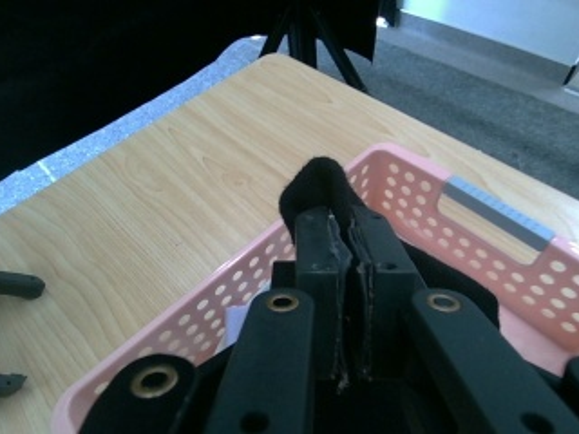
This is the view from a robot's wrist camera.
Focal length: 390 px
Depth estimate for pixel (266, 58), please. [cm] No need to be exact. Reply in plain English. The distance from the camera to pixel (266, 58) is 56 cm.
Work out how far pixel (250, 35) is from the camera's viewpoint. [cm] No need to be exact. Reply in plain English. The image puts pixel (250, 35) at a depth of 150 cm.
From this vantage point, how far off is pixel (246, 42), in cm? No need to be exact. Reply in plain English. Measured from the camera, pixel (246, 42) is 171 cm away.
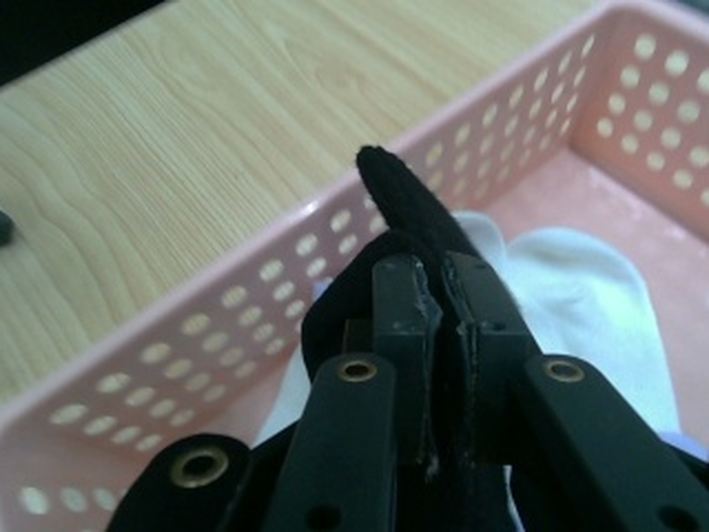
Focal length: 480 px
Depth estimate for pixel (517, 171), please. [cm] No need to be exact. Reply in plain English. The distance from the camera to pixel (517, 171) is 24 cm.
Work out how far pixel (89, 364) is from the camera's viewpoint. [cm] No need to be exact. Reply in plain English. The image puts pixel (89, 364) at a depth of 14 cm.
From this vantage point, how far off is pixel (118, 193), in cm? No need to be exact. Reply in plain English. Measured from the camera, pixel (118, 193) is 29 cm away.
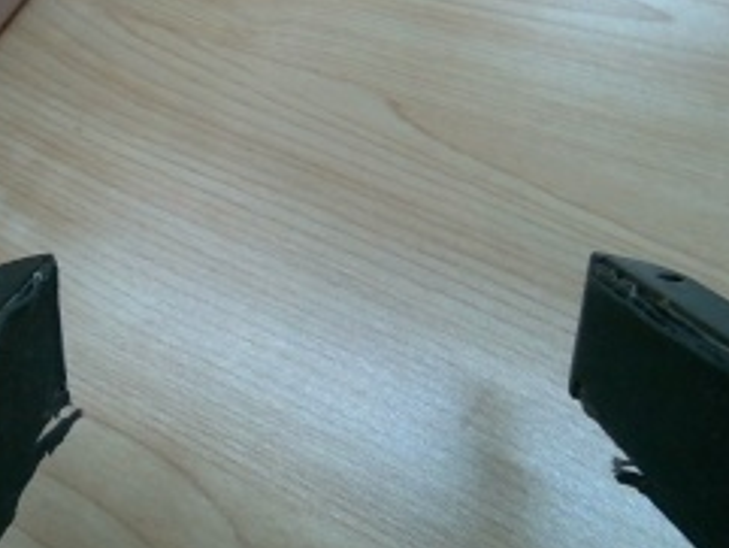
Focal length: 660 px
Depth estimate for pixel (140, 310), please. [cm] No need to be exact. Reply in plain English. The distance from the camera to pixel (140, 310) is 14 cm.
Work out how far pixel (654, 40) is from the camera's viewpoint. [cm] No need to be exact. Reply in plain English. The image puts pixel (654, 40) at a depth of 18 cm.
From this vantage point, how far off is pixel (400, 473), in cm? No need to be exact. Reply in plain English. Measured from the camera, pixel (400, 473) is 13 cm away.
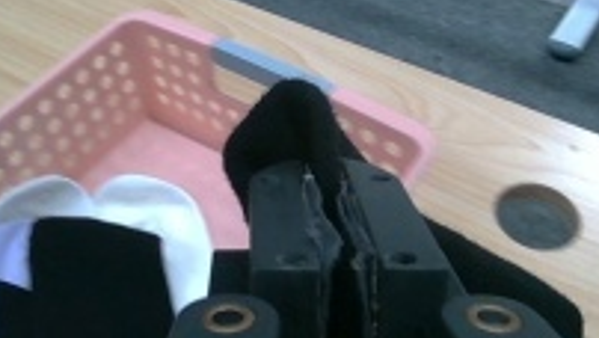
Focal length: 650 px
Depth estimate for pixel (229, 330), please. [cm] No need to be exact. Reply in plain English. The distance from the camera to pixel (229, 330) is 7 cm.
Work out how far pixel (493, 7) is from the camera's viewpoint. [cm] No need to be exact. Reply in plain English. The image puts pixel (493, 7) at a depth of 154 cm.
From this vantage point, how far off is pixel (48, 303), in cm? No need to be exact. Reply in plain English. Measured from the camera, pixel (48, 303) is 32 cm away.
